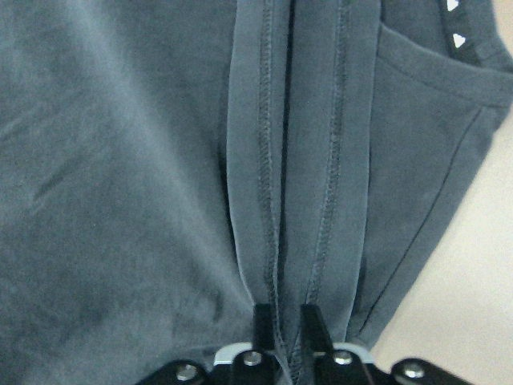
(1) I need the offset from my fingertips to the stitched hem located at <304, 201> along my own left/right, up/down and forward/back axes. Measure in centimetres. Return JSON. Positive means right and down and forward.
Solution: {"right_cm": 1.4, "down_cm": -4.9, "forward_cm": 5.1}
